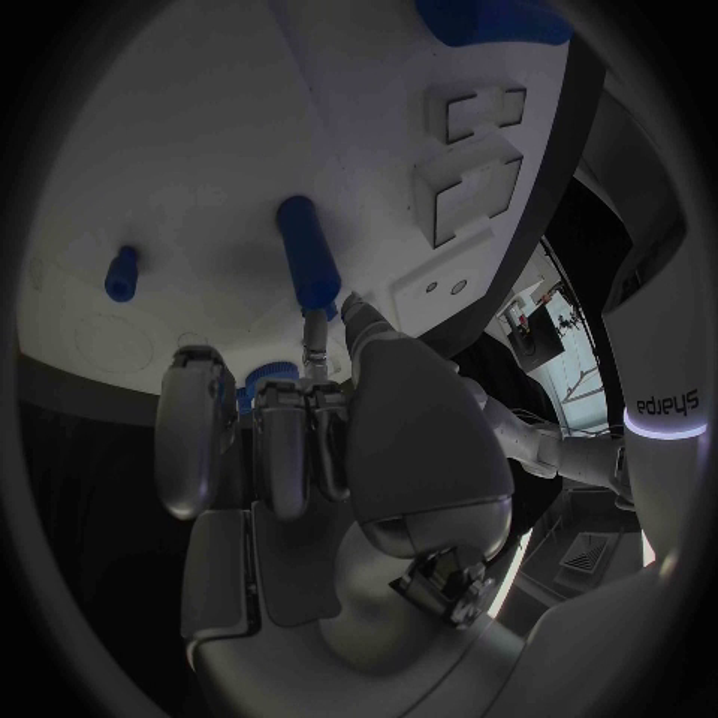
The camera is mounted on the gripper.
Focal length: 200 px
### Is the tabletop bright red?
No, it's a pale whitish colour.

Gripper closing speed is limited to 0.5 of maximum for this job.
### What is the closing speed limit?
0.5 of maximum

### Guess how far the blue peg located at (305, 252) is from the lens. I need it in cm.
6.4

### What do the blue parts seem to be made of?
They look like they are made of plastic.

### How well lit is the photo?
It is dim overall, with dark shading around the edges of the view.

